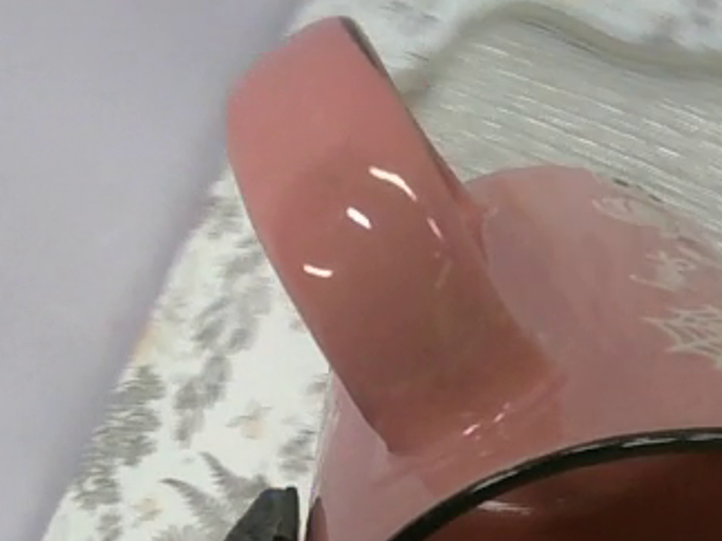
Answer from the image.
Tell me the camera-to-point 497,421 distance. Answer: 99 mm or so.
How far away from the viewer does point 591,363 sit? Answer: Looks like 105 mm.
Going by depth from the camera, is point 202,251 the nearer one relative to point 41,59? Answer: No
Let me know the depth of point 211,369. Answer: The camera is 428 mm from point 211,369.
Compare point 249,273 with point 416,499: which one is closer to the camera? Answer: That's point 416,499.
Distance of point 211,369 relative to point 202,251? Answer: approx 57 mm
